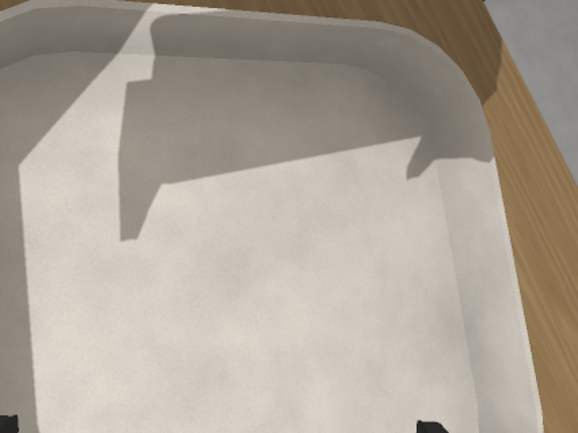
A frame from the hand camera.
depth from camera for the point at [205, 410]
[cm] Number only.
24.3
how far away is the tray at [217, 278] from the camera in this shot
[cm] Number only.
25.5
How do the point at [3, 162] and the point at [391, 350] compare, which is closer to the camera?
point at [3, 162]
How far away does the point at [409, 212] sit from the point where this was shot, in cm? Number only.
30.1
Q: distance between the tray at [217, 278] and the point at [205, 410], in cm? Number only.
5.4
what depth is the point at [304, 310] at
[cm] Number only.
26.9
